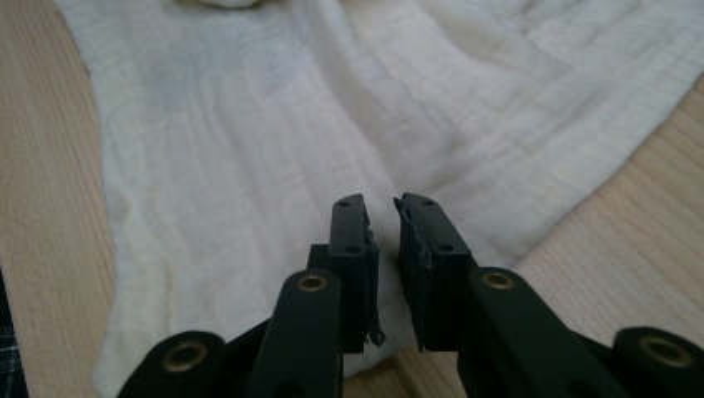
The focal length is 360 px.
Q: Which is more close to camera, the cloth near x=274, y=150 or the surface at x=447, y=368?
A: The surface at x=447, y=368
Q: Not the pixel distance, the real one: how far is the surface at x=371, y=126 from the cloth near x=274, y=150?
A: Around 36 millimeters
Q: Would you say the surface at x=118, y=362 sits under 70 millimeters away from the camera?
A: Nope
